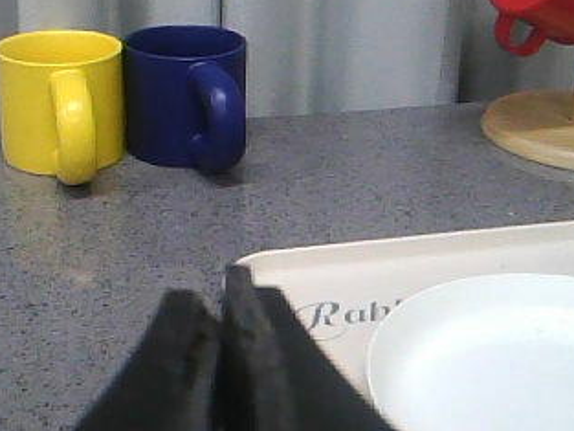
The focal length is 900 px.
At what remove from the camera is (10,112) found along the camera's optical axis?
1.962ft

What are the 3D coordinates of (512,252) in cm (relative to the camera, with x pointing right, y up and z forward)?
(12.7, -2.0, 52.7)

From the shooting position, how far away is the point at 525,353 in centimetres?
44.1

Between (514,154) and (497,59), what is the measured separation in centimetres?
13.2

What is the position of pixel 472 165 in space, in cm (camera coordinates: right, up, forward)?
(12.9, 3.5, 64.1)

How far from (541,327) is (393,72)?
1.071 ft

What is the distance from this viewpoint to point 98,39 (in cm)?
63.4

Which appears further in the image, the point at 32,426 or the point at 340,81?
the point at 340,81

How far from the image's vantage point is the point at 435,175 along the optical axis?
62.7 centimetres

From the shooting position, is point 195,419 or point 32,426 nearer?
point 195,419

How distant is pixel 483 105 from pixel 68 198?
361mm

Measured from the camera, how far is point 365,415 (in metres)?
0.086

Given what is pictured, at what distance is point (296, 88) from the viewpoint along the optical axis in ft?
2.384

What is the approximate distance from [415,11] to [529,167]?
159 mm

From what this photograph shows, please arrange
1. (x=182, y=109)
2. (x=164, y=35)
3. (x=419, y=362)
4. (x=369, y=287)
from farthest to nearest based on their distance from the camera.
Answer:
(x=164, y=35) > (x=182, y=109) > (x=369, y=287) > (x=419, y=362)

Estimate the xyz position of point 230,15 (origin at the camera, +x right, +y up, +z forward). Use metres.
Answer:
(-0.043, 0.153, 0.676)

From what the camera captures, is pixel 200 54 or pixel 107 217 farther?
pixel 200 54

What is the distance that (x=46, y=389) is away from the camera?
40.3 cm

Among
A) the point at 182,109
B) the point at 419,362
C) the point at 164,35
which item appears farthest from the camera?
the point at 164,35

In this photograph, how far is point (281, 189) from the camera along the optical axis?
1.970ft

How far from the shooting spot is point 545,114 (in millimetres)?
707

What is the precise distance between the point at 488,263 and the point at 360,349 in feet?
0.376

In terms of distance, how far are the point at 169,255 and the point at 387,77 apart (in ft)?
0.973
